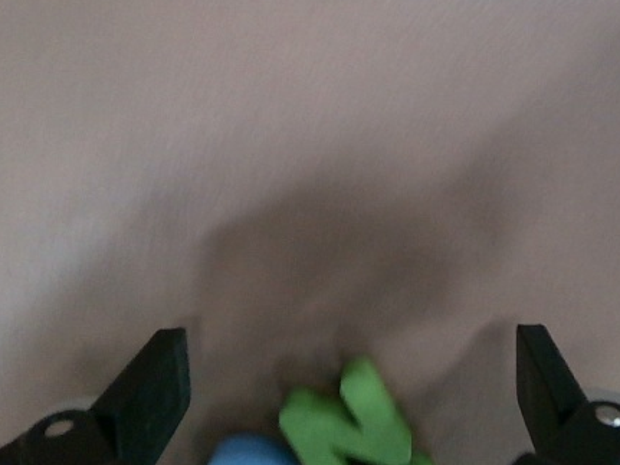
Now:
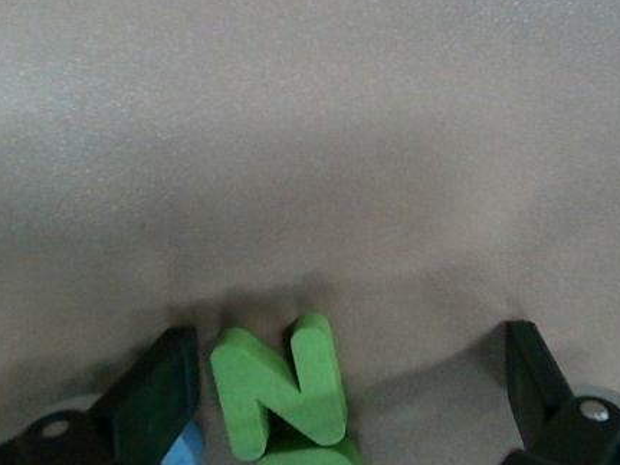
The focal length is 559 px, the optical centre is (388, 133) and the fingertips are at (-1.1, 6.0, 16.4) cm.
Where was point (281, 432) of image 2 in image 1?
out of view
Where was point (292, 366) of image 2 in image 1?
[349, 410]
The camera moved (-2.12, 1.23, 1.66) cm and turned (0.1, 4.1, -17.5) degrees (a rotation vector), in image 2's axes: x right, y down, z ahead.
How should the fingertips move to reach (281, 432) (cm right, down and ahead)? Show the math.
In image 1: out of view, so can't triangulate
Depth ≈ 14.7 cm
Right of the camera ≈ -2.9 cm
Down from the camera ≈ 8.0 cm
From the fingertips = (right, down, depth) − fingertips = (-2.9, 8.0, 14.7) − (-1.1, 6.0, 16.4) = (-1.8, 2.0, -1.7) cm
Between the fingers? maybe
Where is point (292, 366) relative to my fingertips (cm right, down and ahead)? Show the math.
In image 1: (349, 410)
Lens distortion: small
With the camera's turn undone = (349, 410) rotated by (-0.1, -4.1, 17.5) degrees = (226, 384)
Parallax in x = 226 − 292 = -66 px
Pixels from centre = 226 − 388 = -162 px
Depth = (focal length × move right − pixels from centre × move ahead) / parallax = (559 × (-2.12) − (-162) × 1.66) / (-66) = (-1185.08 − (-268.92)) / (-66) = -916.16 / (-66) = 13.9 cm
Right of the camera = (x − centre x) × depth / focal length = (292 − 388) × 13.9 / 559 = -2.4 cm
Down from the camera = (y − centre y) × depth / focal length = (366 − 133) × 13.9 / 559 = 5.8 cm
From the fingertips = (right, down, depth) − fingertips = (-2.4, 5.8, 13.9) − (-1.1, 6.0, 16.4) = (-1.3, -0.2, -2.5) cm
Between the fingers? yes
